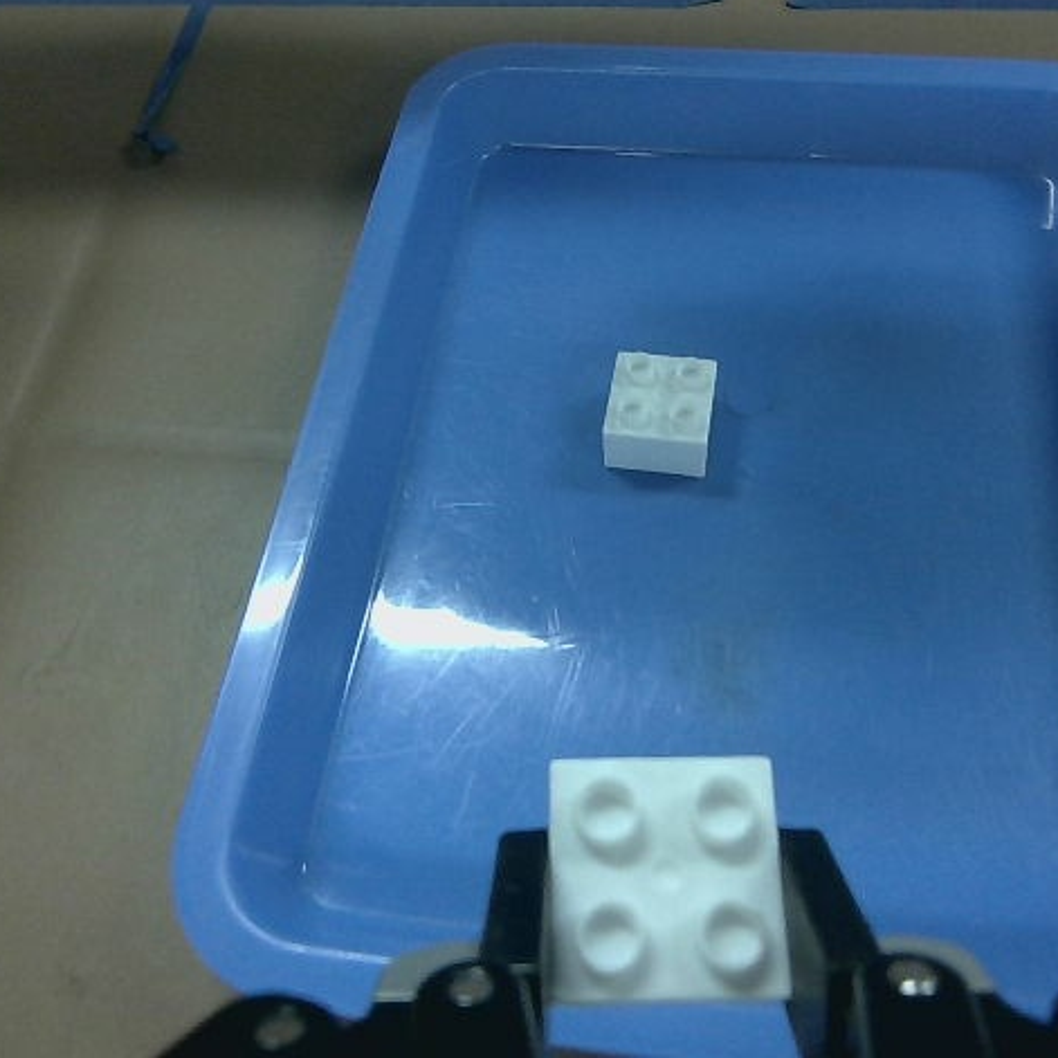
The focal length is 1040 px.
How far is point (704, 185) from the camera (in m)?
0.394
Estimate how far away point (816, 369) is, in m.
0.347
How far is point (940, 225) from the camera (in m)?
0.377
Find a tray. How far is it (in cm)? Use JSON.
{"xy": [951, 585], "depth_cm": 30.5}
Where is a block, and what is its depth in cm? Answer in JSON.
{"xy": [666, 901], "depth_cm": 13.9}
